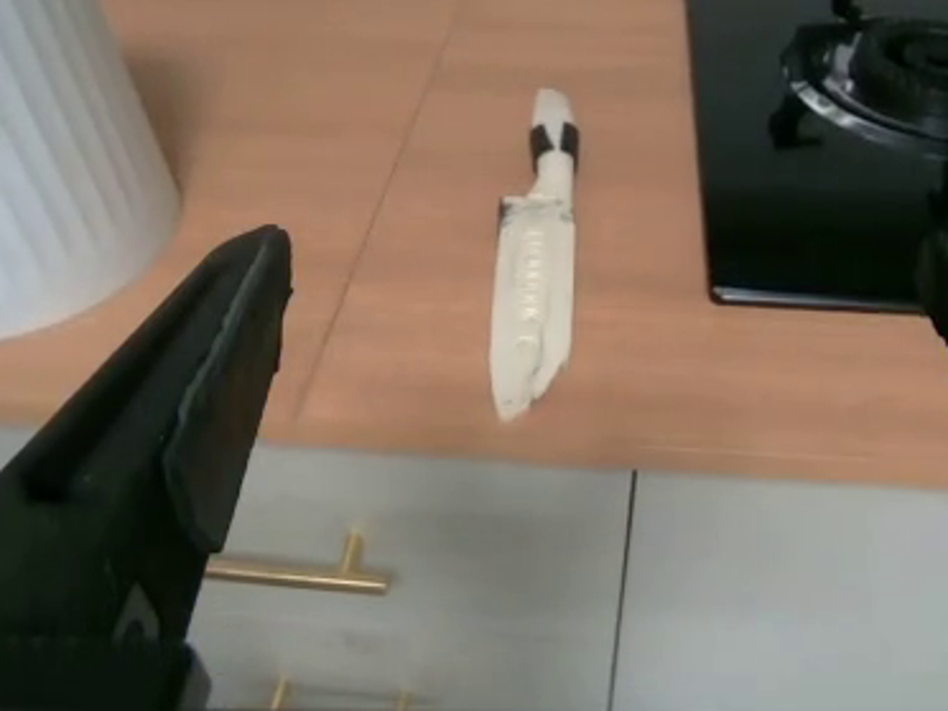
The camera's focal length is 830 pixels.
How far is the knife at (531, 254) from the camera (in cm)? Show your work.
True size ≈ 4.1 cm
Opposite edges: (496, 252), (575, 257)
Apparent size = √((575 − 496)² + (257 − 252)²) = 79 px
Distance from the camera = focal length × true size ÷ apparent size = 830 × 4.1 ÷ 79 = 43.1 cm
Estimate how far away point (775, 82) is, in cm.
58.5
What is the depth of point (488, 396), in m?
0.374
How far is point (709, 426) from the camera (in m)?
0.365
